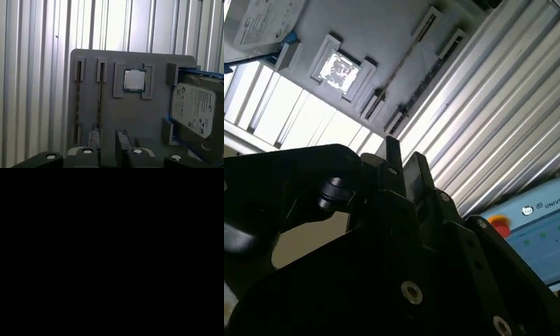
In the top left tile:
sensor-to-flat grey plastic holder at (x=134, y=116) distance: 37 centimetres
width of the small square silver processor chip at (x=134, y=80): 3 centimetres
